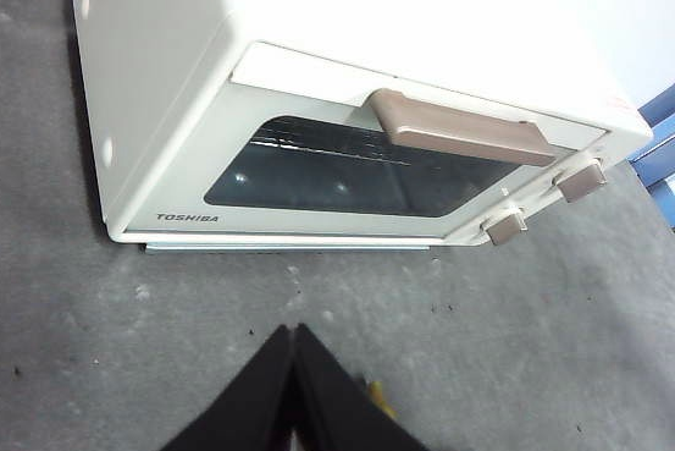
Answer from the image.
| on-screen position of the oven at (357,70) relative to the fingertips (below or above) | above |
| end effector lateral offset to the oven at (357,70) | right 3 cm |
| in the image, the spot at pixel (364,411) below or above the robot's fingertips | below |
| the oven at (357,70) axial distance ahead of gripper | 15 cm |
